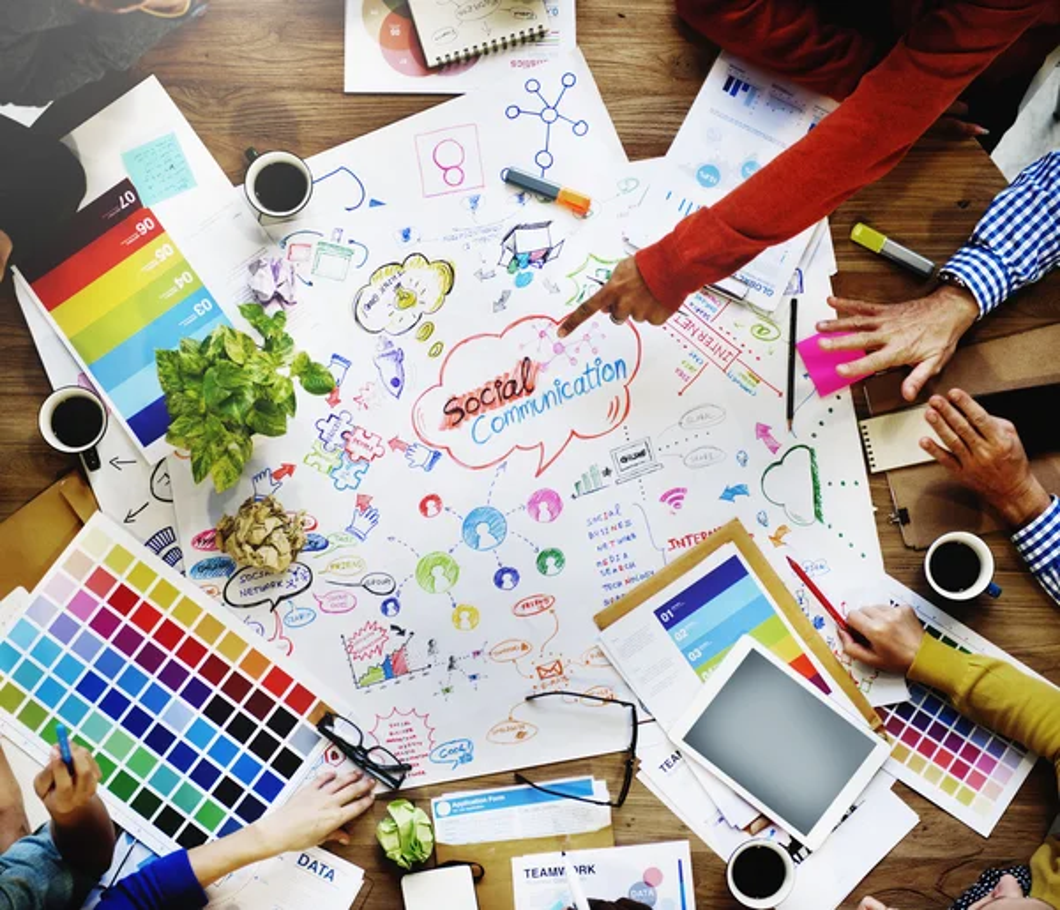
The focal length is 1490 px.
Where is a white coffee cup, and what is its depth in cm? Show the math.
Pixel: (57, 437)
Edges: (57, 389), (94, 469)
Size in the image = √((94 - 57)² + (469 - 389)²) = 88 px
Actual size ≈ 10.9 cm
Distance from the camera = focal length · actual size / size in the image = 1490 · 10.9 / 88 = 184.6 cm
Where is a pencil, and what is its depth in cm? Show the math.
Pixel: (792, 361)
Edges: (790, 432), (794, 297)
Size in the image = √((794 - 790)² + (432 - 297)²) = 135 px
Actual size ≈ 17.5 cm
Distance from the camera = focal length · actual size / size in the image = 1490 · 17.5 / 135 = 193.1 cm
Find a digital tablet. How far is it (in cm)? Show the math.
Pixel: (779, 743)
Edges: (705, 682), (852, 801)
Size in the image = √((852 - 705)² + (801 - 682)²) = 189 px
Actual size ≈ 24.0 cm
Distance from the camera = focal length · actual size / size in the image = 1490 · 24.0 / 189 = 189.2 cm
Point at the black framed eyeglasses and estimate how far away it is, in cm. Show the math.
Pixel: (628, 753)
Edges: (587, 693), (598, 804)
Size in the image = √((598 - 587)² + (804 - 693)²) = 112 px
Actual size ≈ 14.2 cm
Distance from the camera = focal length · actual size / size in the image = 1490 · 14.2 / 112 = 188.9 cm
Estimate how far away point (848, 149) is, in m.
1.79
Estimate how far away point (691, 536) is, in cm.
191.6
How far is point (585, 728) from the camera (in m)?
1.89
